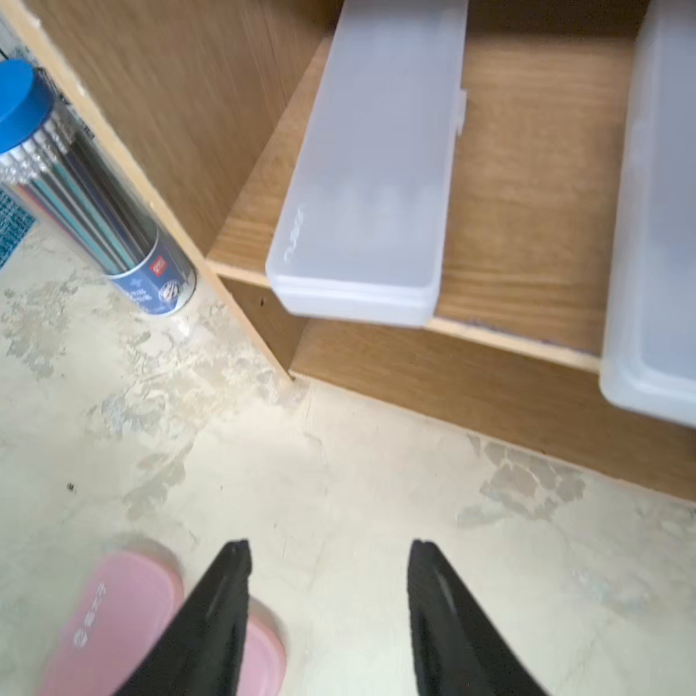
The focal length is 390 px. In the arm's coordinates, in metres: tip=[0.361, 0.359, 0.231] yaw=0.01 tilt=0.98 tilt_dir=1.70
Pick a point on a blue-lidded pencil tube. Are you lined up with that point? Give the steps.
Blue-lidded pencil tube: at (61, 180)
Spot straight below the gripper: (381, 578)
Error right in the picture ≈ -0.196 m
Error up in the picture ≈ 0.219 m
Picture right, in the arm's axes = (cos(yaw), sin(yaw)) = (cos(0.01), sin(0.01)) = (1.000, 0.010)
Picture up, in the arm's axes = (-sin(yaw), cos(yaw)) = (-0.010, 1.000)
Move = error right · picture right + error up · picture up = -0.196 · (1.000, 0.010) + 0.219 · (-0.010, 1.000) = (-0.198, 0.217) m
New position = tip + move = (0.361, 0.359) + (-0.198, 0.217) = (0.163, 0.576) m
Distance to move = √((-0.198)² + 0.217²) = 0.294 m
Lined up (within 0.02 m)? 0.294 ≥ 0.02, so no
